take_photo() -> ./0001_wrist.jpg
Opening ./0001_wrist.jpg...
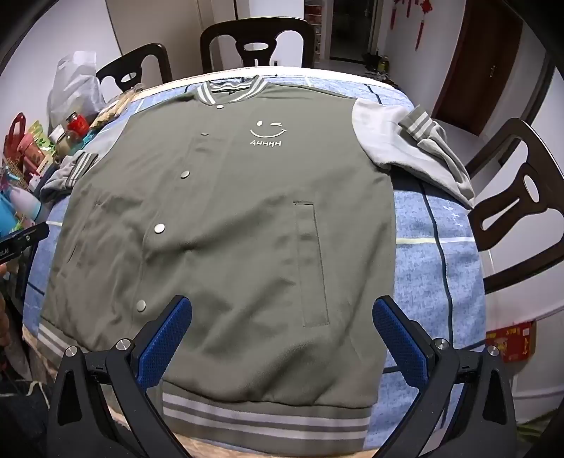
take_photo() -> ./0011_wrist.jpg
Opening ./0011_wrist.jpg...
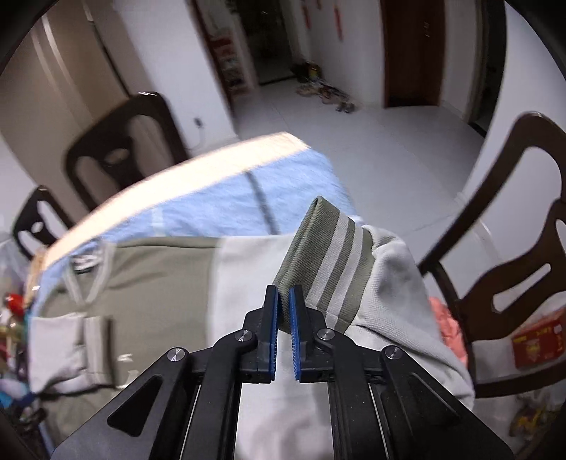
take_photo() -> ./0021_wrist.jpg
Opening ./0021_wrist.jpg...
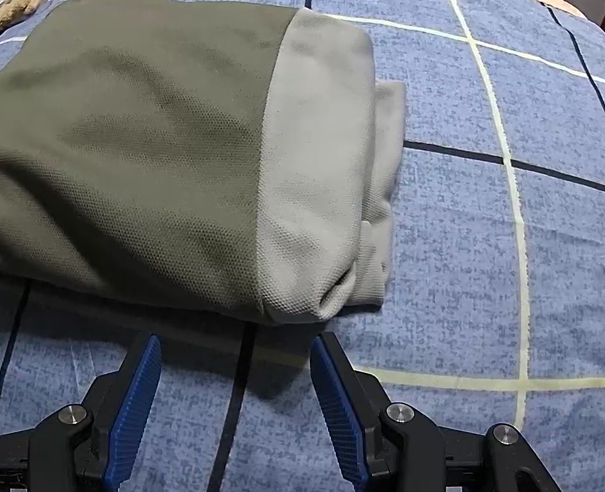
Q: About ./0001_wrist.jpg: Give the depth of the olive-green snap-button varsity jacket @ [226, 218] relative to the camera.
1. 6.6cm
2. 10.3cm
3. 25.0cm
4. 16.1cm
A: 3
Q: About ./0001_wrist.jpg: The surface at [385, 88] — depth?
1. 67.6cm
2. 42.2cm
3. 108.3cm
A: 2
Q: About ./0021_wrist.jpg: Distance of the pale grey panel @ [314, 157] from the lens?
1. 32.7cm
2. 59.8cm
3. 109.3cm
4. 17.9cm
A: 4
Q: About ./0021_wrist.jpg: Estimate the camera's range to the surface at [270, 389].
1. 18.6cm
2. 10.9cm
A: 1
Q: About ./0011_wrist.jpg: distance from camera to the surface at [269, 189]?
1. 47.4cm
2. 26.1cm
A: 2
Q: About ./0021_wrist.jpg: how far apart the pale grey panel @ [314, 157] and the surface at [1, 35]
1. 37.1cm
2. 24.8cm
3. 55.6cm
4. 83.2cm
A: 3
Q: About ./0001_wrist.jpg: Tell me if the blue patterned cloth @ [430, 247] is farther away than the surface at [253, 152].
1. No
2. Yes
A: 1
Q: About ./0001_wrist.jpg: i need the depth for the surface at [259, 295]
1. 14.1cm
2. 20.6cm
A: 2
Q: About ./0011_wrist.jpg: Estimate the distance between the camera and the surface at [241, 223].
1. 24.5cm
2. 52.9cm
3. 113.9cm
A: 1
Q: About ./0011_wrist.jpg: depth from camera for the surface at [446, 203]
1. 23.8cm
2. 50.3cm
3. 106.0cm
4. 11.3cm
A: 3
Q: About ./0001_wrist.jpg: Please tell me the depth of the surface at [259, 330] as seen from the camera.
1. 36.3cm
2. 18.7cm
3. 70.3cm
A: 2
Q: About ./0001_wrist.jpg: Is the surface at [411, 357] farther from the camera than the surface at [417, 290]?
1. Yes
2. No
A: 2
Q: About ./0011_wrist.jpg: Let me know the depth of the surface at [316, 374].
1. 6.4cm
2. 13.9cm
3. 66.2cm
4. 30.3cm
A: 1
